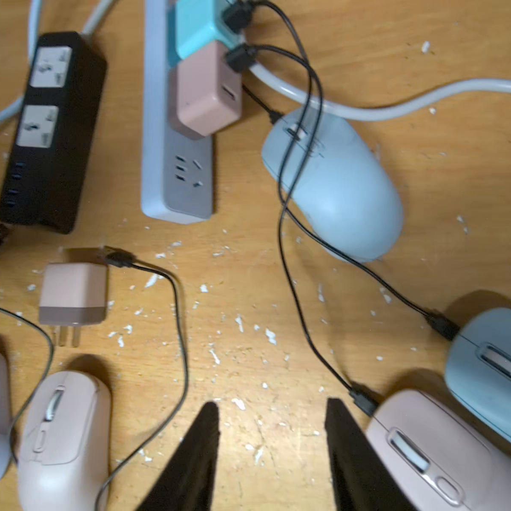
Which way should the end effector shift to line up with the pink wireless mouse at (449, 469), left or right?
right
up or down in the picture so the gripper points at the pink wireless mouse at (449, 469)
down
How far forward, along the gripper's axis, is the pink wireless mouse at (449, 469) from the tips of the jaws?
2.3 centimeters
